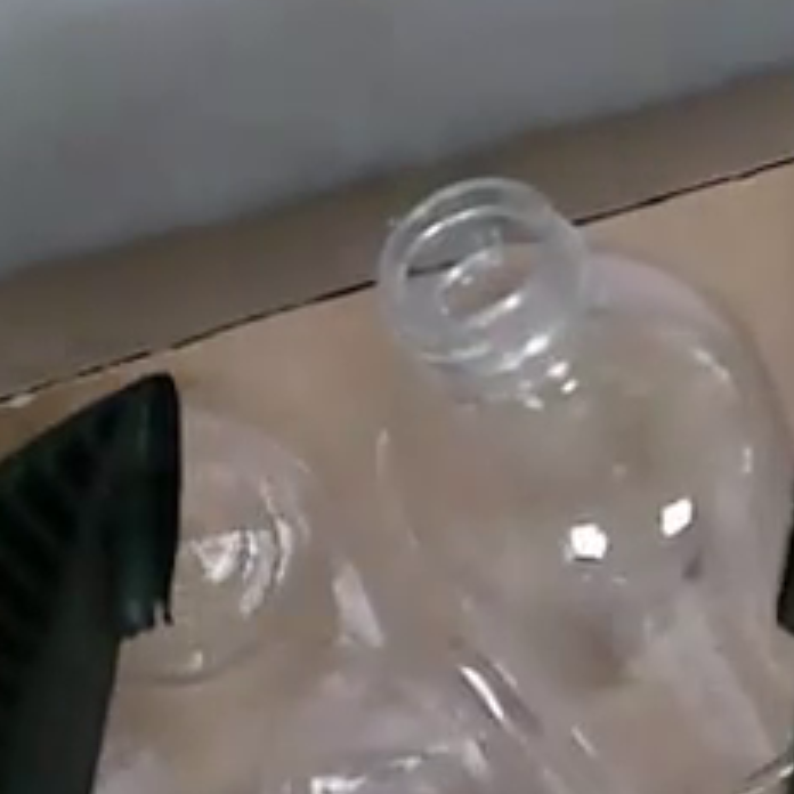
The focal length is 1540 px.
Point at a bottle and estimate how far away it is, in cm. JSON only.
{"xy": [583, 453], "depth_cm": 23.2}
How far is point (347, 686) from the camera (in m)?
0.23
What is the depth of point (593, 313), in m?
0.23
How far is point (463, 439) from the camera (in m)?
0.23
